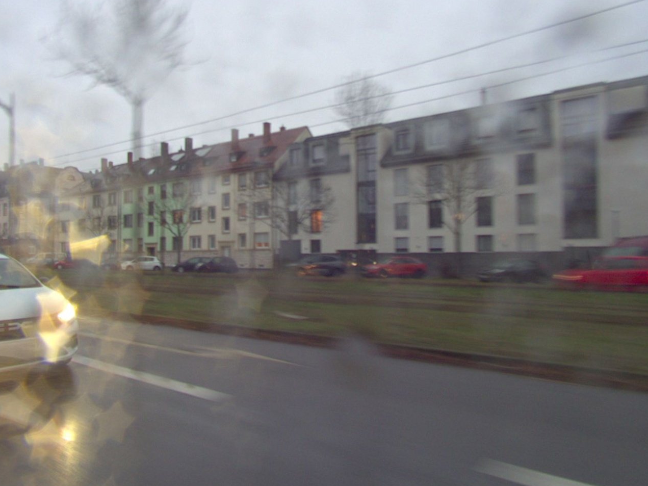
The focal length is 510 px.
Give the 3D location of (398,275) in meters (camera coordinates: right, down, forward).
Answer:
(4.59, 1.95, 32.51)

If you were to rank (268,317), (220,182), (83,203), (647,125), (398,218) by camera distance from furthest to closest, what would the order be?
(83,203) → (220,182) → (398,218) → (647,125) → (268,317)

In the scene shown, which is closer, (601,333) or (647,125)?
(601,333)

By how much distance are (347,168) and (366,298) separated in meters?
31.8

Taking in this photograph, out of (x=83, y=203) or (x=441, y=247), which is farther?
(x=83, y=203)

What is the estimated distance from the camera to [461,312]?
1057 centimetres

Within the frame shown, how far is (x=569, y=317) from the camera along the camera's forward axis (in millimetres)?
10371

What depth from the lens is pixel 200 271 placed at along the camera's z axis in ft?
134

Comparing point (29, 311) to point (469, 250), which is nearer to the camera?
point (29, 311)

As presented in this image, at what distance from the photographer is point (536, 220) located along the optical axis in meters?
37.9

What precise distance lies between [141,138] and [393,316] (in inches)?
299

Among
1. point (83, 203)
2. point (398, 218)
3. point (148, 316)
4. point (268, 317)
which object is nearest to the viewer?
point (268, 317)

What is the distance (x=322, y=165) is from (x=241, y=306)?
124 feet

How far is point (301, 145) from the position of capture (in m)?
49.9

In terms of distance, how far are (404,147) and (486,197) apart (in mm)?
8219

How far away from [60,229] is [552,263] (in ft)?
219

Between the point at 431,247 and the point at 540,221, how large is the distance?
26.7ft

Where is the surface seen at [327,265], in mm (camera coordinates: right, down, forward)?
(155, 1518, 35934)

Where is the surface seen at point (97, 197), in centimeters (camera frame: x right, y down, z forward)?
(-3174, -624, 6825)

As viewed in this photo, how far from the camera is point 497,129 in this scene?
39.8 m

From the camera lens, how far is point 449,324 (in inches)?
344

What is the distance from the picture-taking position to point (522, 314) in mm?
11007

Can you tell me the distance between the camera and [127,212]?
6434 cm
